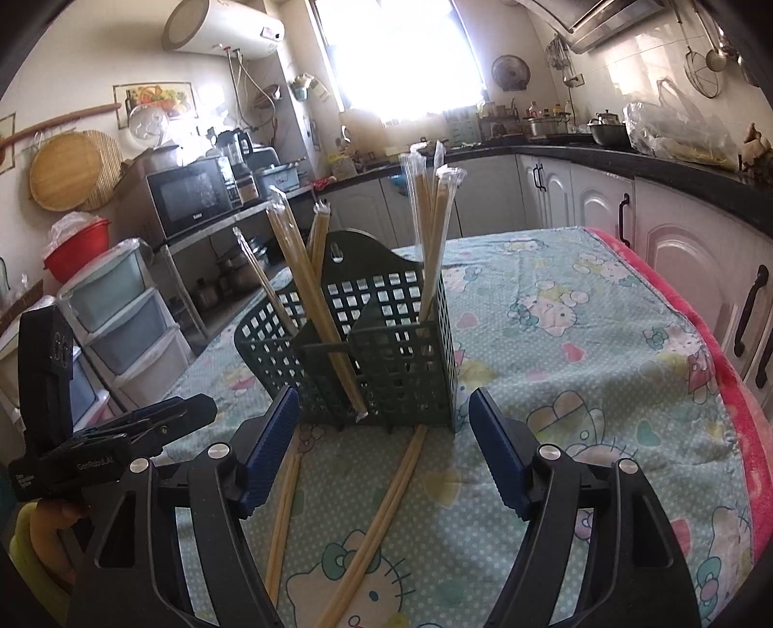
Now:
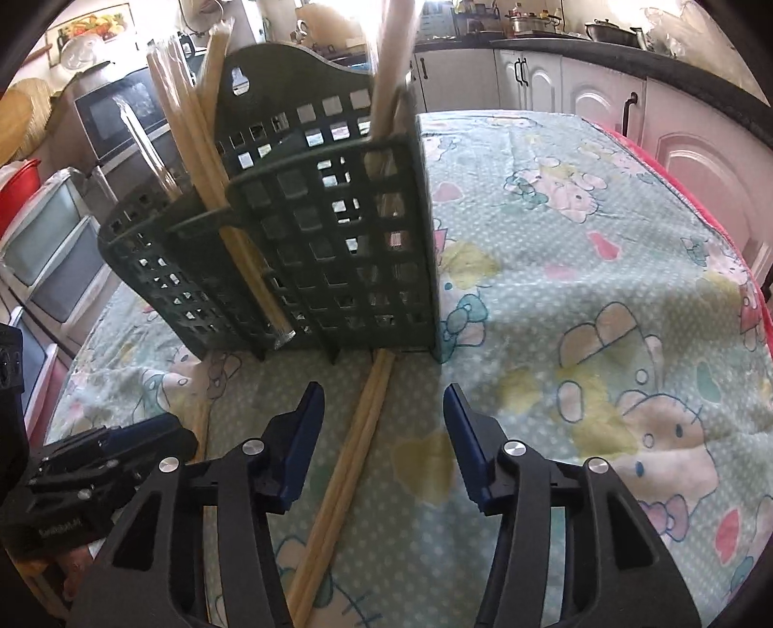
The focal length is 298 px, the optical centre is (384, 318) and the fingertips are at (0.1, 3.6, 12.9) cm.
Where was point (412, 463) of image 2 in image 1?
[435, 485]
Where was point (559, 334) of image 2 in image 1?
[527, 413]
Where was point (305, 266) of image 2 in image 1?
[381, 376]
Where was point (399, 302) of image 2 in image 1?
[431, 397]
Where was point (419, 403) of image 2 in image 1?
[440, 454]
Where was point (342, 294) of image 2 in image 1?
[400, 392]
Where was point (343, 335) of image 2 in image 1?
[397, 416]
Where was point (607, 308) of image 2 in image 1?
[561, 395]
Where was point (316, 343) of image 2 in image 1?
[380, 421]
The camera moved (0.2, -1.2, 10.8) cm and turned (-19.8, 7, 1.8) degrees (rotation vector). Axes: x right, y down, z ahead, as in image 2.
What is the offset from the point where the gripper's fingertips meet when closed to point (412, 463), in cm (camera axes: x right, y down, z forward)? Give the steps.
Same point in image 1: (435, 485)
Lens distortion: too large to triangulate
Estimated depth ≈ 11.5 cm
Right of the camera ≈ 1.2 cm
Down from the camera ≈ 6.2 cm
Offset = (right, down, depth) - fingertips = (1.2, 6.2, 11.5) - (0.1, 3.6, 12.9) = (1.1, 2.6, -1.4) cm
Would closing now pinch that exact spot? no
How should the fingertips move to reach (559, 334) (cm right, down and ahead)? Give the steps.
Same point in image 1: (527, 413)
Lens distortion: large, but it mostly cancels out here
Without the rotation = (527, 413) rotated by (19.8, -7, -1.8) degrees = (480, 301)
Disparity in x = 480 - 559 = -79 px
Pixels from centre = 480 - 384 = 96 px
Depth = (focal length · move right - pixels from centre · move ahead) / disparity = (298 · 0.2 - 96 · 10.8) / (-79) = (59.6 - 1036.8) / (-79) = -977.2 / (-79) = 12.4 cm
Right of the camera ≈ 8.3 cm
Down from the camera ≈ 0.8 cm
Offset = (right, down, depth) - fingertips = (8.3, 0.8, 12.4) - (0.1, 3.6, 12.9) = (8.2, -2.8, -0.5) cm
Would closing now pinch that exact spot? no
